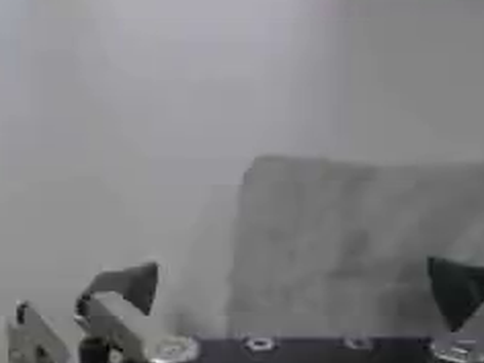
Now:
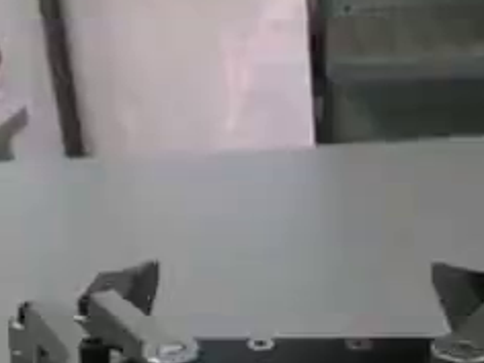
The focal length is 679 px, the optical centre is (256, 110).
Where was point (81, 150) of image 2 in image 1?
out of view
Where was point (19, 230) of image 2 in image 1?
[96, 20]
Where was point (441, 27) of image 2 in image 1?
out of view
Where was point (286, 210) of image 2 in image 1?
[378, 28]
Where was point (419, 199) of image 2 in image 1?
out of view
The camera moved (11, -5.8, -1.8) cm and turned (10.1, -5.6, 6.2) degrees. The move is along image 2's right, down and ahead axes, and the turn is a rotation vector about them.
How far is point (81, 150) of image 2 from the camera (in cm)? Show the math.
In image 1: out of view, so can't triangulate
Depth ≈ 189.7 cm
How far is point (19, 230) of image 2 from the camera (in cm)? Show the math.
In image 1: (96, 20)
Lens distortion: small
Corrected for the turn = (96, 20) rotated by (-10.1, 5.6, -6.2) degrees = (163, 154)
Disparity in x = 163 - 19 = 144 px
Pixels from centre = 163 - 256 = -93 px
Depth = (focal length × move right - pixels from centre × move ahead) / disparity = (679 × 11 - (-93) × (-1.8)) / 144 = (7469 - 167.4) / 144 = 7301.6 / 144 = 50.7 cm
